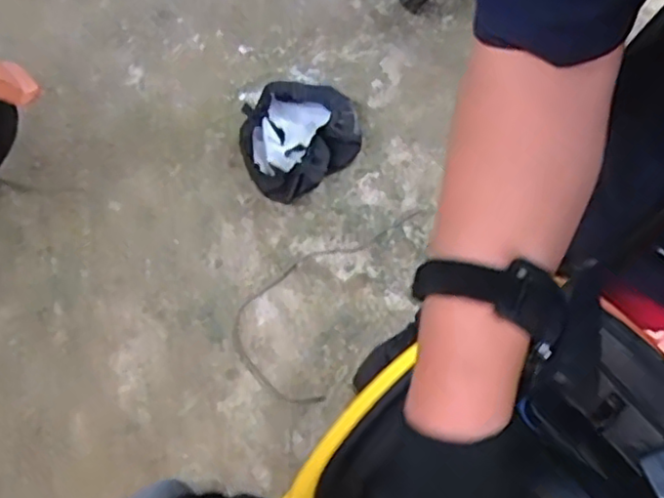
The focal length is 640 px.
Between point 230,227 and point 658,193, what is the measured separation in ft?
3.47

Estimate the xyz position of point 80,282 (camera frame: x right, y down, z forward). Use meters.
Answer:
(-0.517, 0.067, 1.335)

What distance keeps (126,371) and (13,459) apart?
0.748 ft

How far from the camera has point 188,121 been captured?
161.2cm

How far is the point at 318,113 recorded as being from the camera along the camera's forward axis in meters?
1.62

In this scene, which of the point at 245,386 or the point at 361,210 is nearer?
the point at 245,386

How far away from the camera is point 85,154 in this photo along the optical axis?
1541 mm

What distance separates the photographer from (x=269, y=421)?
1186mm

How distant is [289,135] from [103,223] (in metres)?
0.47

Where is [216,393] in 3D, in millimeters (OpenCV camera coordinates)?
(-214, 264, 1217)

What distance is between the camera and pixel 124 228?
4.686ft

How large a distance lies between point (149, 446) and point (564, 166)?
1.00 metres

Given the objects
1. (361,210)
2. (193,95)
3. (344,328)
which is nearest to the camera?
(344,328)

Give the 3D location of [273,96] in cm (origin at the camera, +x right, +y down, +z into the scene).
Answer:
(-14.3, -37.7, 155.2)

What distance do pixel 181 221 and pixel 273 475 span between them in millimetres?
601

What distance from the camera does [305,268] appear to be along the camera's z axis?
135.3 centimetres

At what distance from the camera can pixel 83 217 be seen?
142.6 cm

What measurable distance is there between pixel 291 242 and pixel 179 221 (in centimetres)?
26.5

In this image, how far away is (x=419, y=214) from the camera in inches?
56.48

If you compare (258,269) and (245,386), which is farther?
(258,269)

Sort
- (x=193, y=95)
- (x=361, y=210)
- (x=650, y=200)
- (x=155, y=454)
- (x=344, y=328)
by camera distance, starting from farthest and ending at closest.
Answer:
1. (x=193, y=95)
2. (x=361, y=210)
3. (x=344, y=328)
4. (x=155, y=454)
5. (x=650, y=200)

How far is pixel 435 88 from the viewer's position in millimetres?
1678

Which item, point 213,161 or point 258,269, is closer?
point 258,269
